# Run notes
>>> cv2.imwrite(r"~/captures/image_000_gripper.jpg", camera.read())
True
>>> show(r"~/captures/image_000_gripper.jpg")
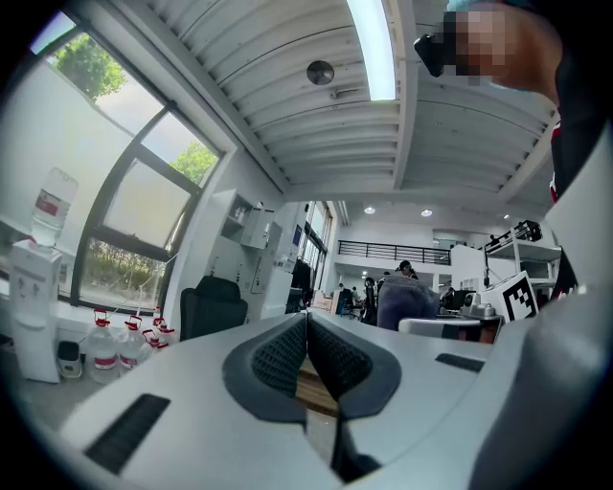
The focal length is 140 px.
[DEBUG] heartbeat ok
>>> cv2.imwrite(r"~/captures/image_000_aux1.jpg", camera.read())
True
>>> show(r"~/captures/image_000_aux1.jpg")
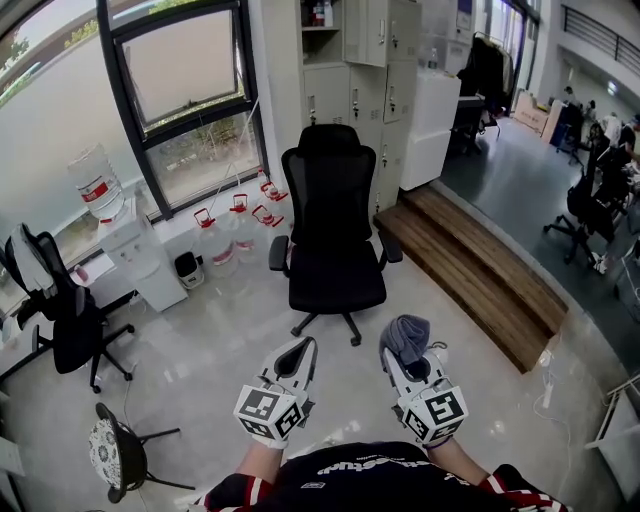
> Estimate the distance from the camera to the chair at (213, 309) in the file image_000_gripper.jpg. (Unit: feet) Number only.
3.2
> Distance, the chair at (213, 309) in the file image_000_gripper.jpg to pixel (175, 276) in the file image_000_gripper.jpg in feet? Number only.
2.4
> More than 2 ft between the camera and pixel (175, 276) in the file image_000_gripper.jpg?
Yes.
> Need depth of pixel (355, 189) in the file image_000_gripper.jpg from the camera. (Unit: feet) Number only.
7.5
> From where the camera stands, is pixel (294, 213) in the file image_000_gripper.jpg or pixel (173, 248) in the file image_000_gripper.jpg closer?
pixel (173, 248) in the file image_000_gripper.jpg
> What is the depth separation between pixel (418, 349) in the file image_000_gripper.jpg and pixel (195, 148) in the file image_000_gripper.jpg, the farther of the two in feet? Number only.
4.4
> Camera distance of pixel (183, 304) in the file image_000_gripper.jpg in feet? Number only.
2.7
